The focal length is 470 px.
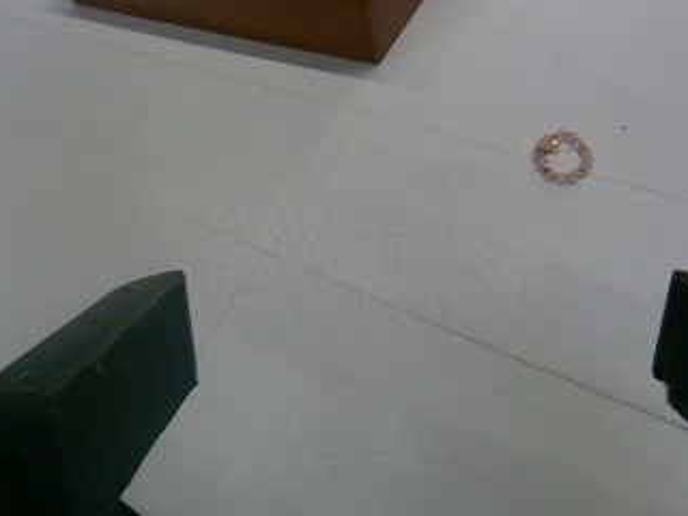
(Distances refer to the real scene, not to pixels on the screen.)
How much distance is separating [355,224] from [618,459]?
5.27 inches

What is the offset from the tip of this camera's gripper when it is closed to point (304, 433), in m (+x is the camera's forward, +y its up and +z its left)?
(0.060, -0.055, 0.032)

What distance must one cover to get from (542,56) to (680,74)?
0.066 meters

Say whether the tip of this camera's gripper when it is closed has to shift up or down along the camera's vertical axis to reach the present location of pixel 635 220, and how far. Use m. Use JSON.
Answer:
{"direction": "up", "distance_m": 0.024}

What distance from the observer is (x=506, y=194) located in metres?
0.203

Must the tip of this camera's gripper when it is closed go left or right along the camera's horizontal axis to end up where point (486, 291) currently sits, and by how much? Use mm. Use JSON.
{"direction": "right", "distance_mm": 40}

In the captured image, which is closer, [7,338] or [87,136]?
[7,338]

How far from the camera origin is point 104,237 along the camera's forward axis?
9.51 inches

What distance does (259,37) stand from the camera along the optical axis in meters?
0.290

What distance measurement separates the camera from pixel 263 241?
218 mm

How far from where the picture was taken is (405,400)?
0.555 feet

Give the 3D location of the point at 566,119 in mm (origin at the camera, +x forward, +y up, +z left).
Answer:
(216, 67, -107)

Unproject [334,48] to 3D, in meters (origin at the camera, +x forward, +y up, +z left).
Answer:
(0.267, 0.120, 0.005)

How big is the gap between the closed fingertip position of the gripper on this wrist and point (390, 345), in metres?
0.074

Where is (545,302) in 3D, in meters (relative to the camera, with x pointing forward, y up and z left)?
(0.175, -0.017, -0.078)

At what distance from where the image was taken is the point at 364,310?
0.190 metres

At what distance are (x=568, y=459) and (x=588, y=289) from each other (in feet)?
0.209

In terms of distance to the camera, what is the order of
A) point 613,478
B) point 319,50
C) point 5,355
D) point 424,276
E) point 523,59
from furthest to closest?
1. point 319,50
2. point 523,59
3. point 5,355
4. point 424,276
5. point 613,478

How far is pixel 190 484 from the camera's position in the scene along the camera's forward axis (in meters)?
0.171

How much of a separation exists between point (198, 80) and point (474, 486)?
0.857 ft

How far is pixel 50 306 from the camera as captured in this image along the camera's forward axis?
0.747 ft

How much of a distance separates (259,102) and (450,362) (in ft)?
0.587

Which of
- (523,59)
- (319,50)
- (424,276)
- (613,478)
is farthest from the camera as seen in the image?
(319,50)

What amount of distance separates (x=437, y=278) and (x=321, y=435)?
7.6cm

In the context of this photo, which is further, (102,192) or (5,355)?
(102,192)

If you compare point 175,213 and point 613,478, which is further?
point 175,213

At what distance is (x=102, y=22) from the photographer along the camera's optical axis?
34.1cm
